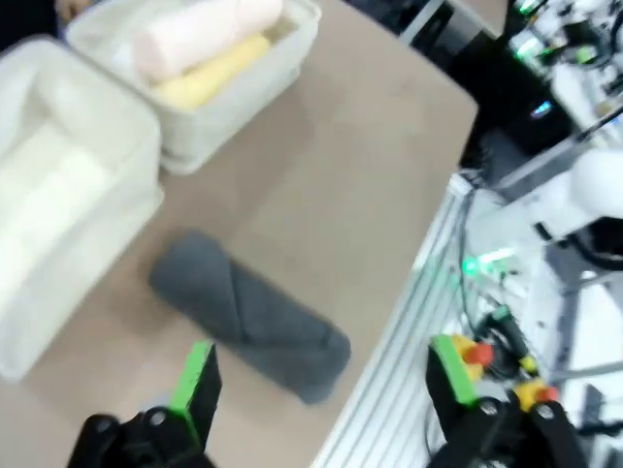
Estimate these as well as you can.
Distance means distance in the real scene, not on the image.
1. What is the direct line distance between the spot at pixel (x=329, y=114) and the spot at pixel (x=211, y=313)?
About 0.356 m.
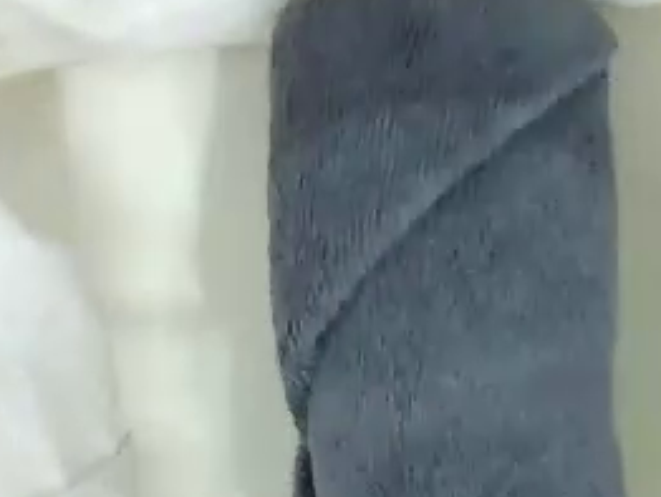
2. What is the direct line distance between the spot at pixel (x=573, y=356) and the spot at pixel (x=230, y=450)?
About 0.133 m.
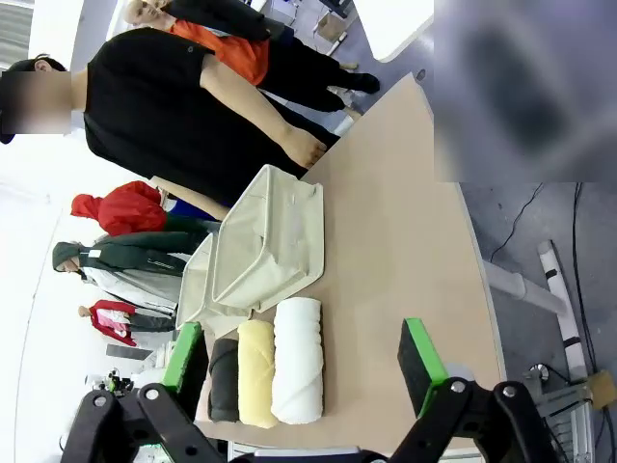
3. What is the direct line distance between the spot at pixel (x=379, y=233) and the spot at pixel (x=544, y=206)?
About 0.917 m.
